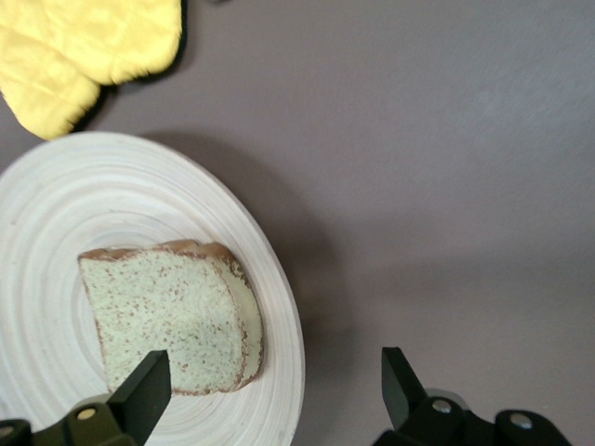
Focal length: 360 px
Q: Which side should I shove the plate at (112, 194) from, left or right, so it slides out of the frame across the closer side edge?
A: Right.
Q: If one arm comes in from the left edge of the photo and another from the right, which arm is nearer to the plate at (112, 194), right or left?
A: Left.
